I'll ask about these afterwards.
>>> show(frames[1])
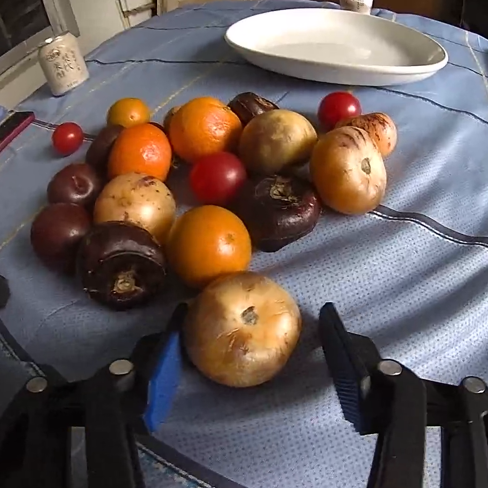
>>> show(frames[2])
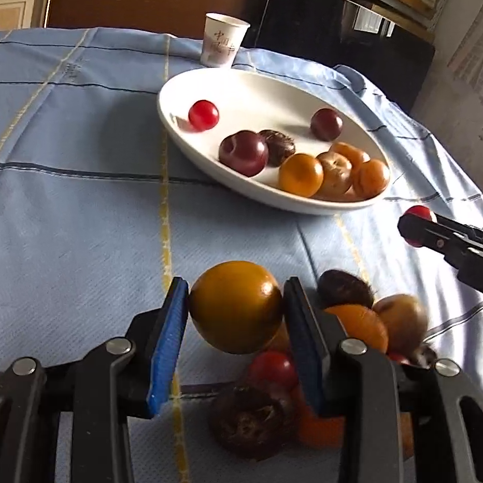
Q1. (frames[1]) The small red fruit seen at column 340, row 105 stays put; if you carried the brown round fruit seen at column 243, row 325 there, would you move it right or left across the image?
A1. Right.

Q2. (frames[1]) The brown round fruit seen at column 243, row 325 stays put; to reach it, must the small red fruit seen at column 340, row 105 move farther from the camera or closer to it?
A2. Closer.

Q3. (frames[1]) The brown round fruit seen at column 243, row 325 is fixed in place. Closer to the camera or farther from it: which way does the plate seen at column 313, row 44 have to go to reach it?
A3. Closer.

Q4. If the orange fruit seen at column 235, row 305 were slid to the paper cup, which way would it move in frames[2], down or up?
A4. Up.

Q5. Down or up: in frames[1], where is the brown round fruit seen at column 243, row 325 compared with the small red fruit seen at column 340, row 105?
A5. Down.

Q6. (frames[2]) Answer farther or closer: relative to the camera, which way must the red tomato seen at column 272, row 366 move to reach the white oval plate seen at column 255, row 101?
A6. Farther.

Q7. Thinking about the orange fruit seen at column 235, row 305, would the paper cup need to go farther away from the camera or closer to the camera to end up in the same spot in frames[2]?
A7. Closer.

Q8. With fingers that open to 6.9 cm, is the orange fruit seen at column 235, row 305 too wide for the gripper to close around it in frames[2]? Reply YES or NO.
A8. NO.

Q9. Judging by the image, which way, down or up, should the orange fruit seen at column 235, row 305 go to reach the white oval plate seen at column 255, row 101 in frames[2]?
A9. Up.

